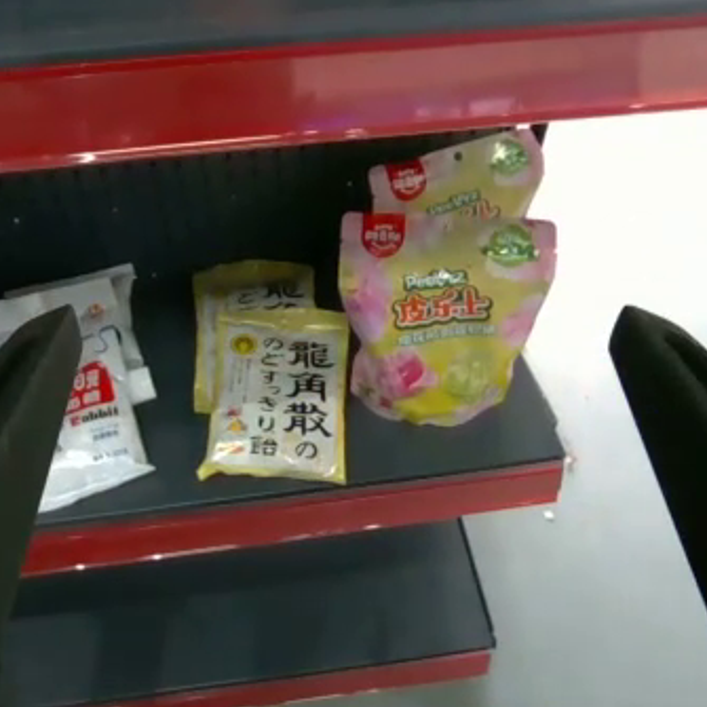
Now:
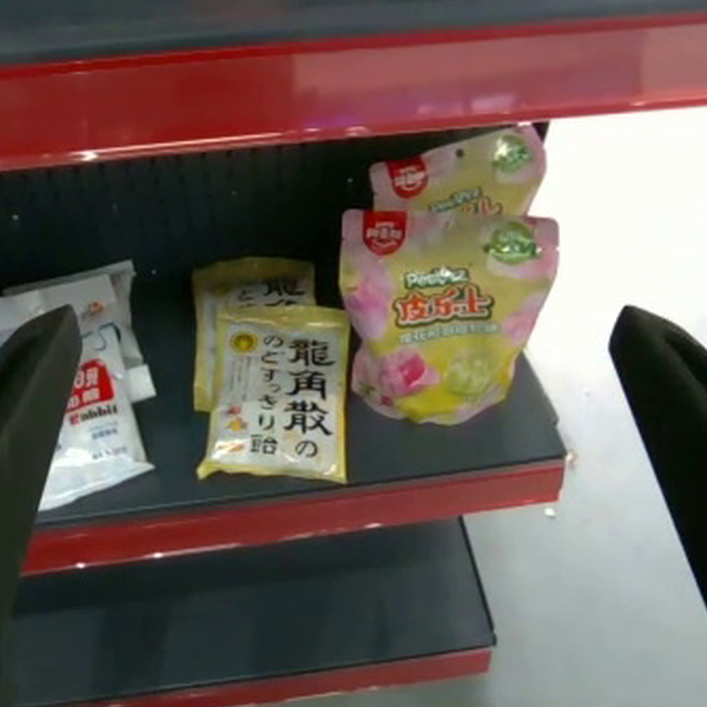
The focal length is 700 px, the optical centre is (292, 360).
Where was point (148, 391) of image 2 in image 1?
[149, 393]
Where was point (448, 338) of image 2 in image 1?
[447, 340]
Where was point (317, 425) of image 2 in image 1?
[317, 426]
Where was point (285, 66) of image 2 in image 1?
[286, 69]
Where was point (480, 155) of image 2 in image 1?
[478, 158]
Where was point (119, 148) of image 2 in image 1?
[118, 150]
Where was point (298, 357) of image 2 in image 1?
[298, 359]
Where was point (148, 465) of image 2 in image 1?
[149, 466]
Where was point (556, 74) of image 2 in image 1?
[552, 78]
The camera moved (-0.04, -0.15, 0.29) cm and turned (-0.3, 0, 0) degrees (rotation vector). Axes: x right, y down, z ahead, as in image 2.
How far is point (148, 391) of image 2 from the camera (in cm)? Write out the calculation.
Same point in image 1: (149, 393)
Lens distortion: small
With the camera's turn undone = (149, 393) rotated by (0.3, 0, 0) degrees = (149, 389)
Shift in y = 389 - 391 = -2 px, too small to triangulate
Depth ≈ 66.4 cm
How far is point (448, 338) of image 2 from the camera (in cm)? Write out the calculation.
Same point in image 1: (447, 340)
Lens distortion: small
With the camera's turn undone = (447, 340) rotated by (0.3, 0, 0) degrees = (447, 336)
Shift in y = 336 - 338 = -2 px, too small to triangulate
Depth ≈ 59.1 cm
